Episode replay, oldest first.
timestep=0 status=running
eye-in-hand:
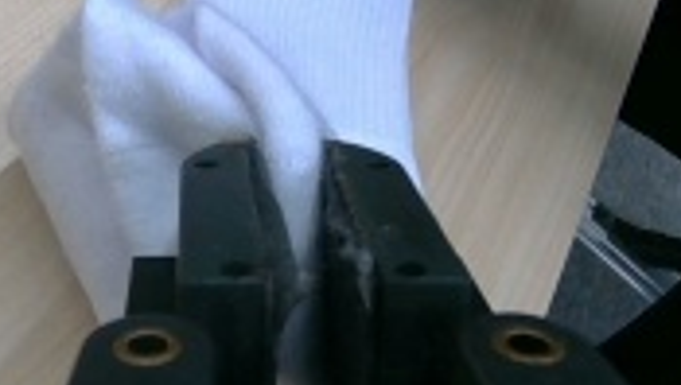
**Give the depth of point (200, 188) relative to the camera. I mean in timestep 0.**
9.4 cm

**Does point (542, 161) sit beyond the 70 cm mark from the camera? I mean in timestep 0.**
no

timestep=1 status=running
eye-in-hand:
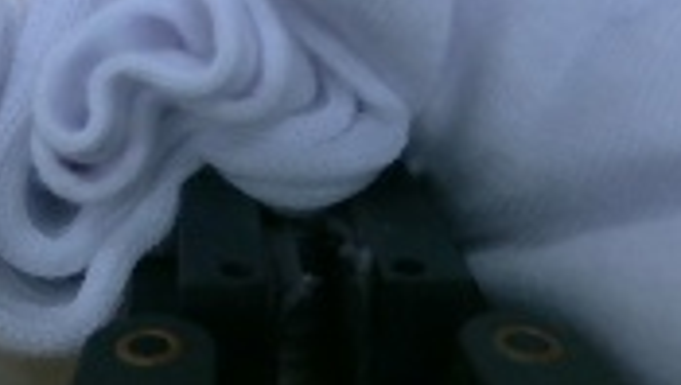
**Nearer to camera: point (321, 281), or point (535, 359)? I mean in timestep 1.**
point (535, 359)

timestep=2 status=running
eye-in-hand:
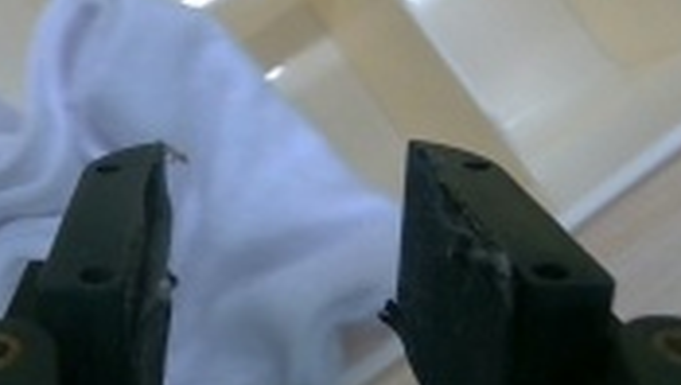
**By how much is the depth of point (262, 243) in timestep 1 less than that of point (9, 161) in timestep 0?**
10.2 cm

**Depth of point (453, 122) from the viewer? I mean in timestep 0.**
28.0 cm

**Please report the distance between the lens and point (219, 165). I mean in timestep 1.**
9.0 cm

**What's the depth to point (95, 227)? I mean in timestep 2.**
8.0 cm

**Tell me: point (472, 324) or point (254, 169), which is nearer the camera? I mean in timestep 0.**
point (472, 324)

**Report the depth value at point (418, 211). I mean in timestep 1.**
8.7 cm

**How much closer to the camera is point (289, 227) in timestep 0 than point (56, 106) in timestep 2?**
4.0 cm

